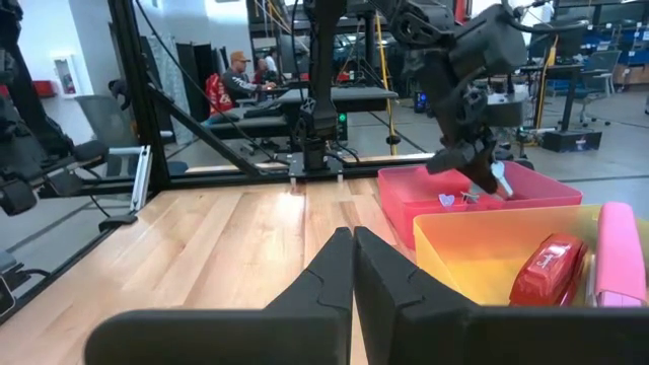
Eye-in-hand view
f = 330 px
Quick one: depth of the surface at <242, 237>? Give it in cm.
~52 cm
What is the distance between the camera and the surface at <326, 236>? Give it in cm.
~51 cm
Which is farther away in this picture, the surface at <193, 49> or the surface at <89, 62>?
The surface at <193, 49>
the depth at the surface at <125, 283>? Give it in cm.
~42 cm
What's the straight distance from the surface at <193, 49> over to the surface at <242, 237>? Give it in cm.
~500 cm
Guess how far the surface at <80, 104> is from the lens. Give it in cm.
~208 cm
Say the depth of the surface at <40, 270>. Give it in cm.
~44 cm
